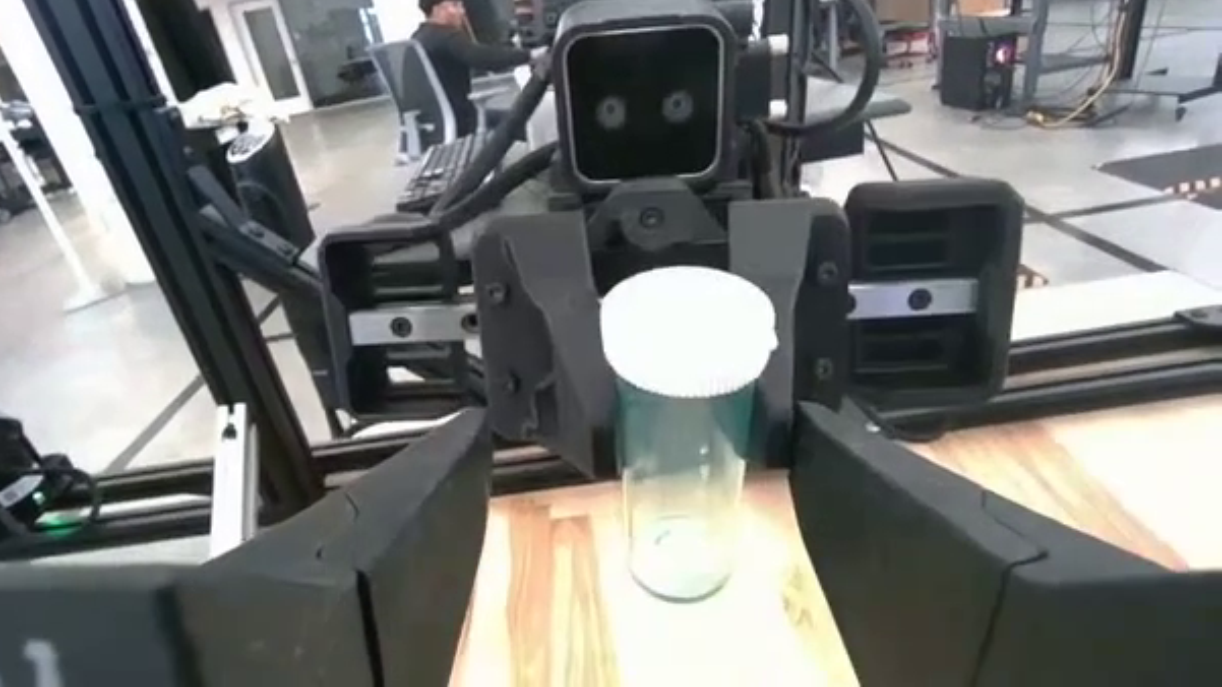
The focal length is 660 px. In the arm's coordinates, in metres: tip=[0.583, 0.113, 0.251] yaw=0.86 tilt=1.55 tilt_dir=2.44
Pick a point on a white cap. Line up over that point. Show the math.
White cap: at (686, 318)
Going straight down, the gripper lands at: (643, 436)
Error right in the image ≈ 0.010 m
Error up in the image ≈ -0.003 m
Image right, in the arm's axes = (cos(yaw), sin(yaw)) = (cos(0.86), sin(0.86)) = (0.652, 0.758)
Image up, in the arm's axes = (-sin(yaw), cos(yaw)) = (-0.758, 0.652)
Move = error right · image right + error up · image up = 0.010 · (0.652, 0.758) + (-0.003) · (-0.758, 0.652) = (0.009, 0.006) m
Goal = tip + move = (0.583, 0.113) + (0.009, 0.006) = (0.592, 0.119) m
Distance to move = √(0.009² + 0.006²) = 0.011 m
Lined up to begin with (within 0.02 m)? 0.011 < 0.02, so yes
